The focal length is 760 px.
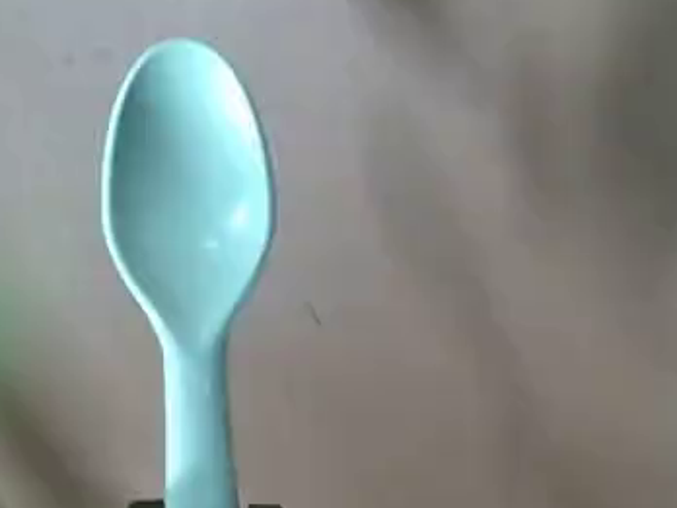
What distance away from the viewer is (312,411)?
0.28m

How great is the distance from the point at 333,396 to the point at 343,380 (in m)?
0.01

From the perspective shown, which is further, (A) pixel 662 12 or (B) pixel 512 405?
(B) pixel 512 405

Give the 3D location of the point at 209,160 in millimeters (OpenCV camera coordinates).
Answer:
(-25, -18, 143)

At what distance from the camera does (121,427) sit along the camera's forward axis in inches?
14.47

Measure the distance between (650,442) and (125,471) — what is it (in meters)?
0.29

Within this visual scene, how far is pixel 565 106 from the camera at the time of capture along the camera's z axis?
0.16 metres

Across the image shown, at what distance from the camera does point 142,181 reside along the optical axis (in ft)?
0.47

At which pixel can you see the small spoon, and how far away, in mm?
(187,213), 143 mm

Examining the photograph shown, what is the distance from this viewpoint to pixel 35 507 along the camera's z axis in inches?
21.51

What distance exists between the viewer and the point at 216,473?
135 millimetres

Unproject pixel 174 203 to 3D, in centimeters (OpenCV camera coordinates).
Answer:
(-3.2, -1.0, 14.3)

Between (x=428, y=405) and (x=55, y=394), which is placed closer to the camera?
(x=428, y=405)

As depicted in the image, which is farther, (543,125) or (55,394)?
(55,394)

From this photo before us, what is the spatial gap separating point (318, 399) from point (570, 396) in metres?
0.09

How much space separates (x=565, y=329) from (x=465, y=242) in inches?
1.49

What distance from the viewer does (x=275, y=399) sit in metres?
0.29

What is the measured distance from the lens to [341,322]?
238mm
